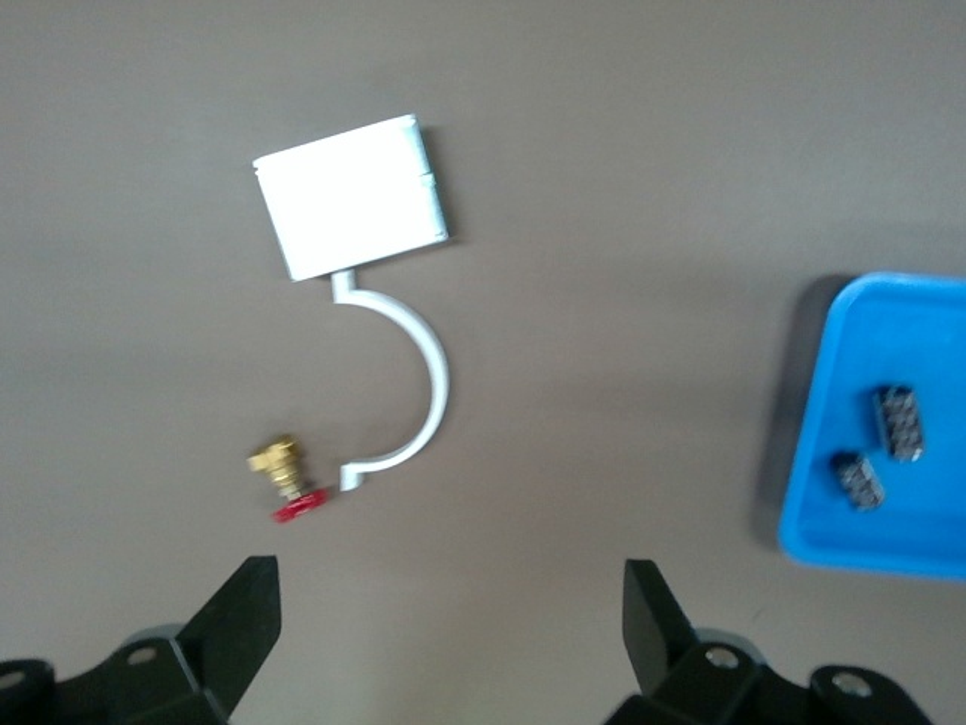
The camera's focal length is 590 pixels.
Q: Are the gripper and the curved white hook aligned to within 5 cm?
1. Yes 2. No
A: 2.
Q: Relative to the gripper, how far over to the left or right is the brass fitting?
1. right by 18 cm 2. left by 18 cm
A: 2.
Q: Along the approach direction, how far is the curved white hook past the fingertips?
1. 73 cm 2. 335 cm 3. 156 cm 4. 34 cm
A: 4.
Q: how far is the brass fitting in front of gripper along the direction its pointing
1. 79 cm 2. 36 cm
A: 2.
